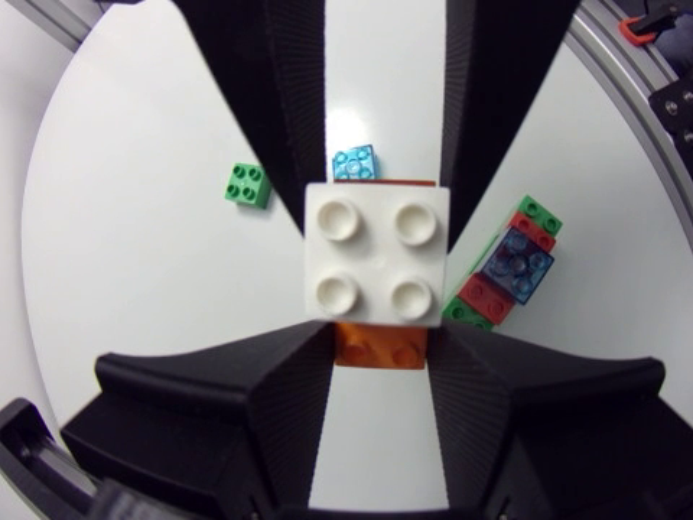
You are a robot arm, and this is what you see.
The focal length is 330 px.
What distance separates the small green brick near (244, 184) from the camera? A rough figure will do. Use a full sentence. Seen from the camera, the small green brick near (244, 184) lies at a depth of 0.24 metres.
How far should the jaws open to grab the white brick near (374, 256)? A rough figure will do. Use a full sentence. The real-world width of the white brick near (374, 256) is close to 0.03 metres.
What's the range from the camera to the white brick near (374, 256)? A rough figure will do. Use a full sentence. Along the camera's viewing axis, the white brick near (374, 256) is 0.07 metres out.
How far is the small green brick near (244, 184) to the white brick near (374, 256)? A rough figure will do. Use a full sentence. The small green brick near (244, 184) and the white brick near (374, 256) sit about 0.21 metres from each other.
